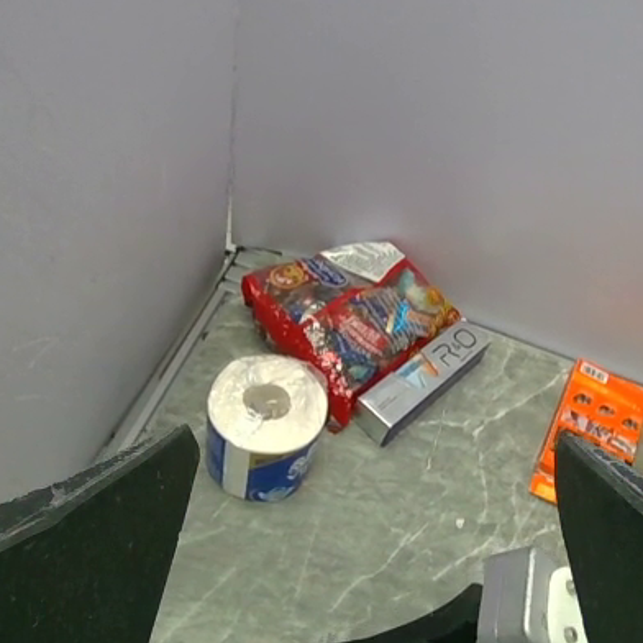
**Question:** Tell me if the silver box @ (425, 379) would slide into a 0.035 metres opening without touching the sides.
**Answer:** Nope.

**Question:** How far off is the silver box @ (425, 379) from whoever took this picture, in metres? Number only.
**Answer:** 0.710

